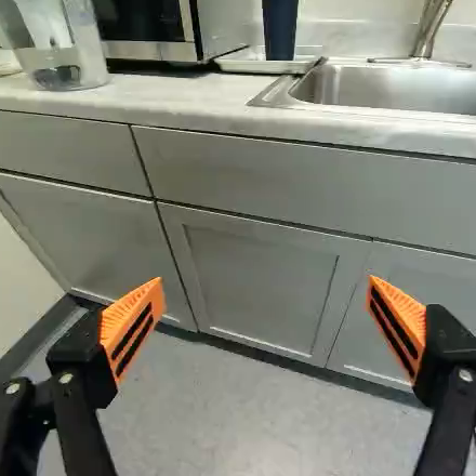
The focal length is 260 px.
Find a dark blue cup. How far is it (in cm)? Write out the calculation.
Position in the image: (280, 17)
Endpoints: (262, 18), (296, 18)
Size in pixels = 296 − 262 = 34 px
Physical size ≈ 8.0 cm
Distance = focal length × physical size ÷ size in pixels = 260 × 8.0 ÷ 34 = 61.2 cm
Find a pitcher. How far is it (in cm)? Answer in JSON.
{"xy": [70, 53], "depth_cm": 46.9}
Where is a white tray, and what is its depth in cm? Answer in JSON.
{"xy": [234, 65], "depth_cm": 59.3}
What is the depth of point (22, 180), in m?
0.647
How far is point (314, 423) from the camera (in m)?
0.805
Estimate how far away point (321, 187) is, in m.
0.418
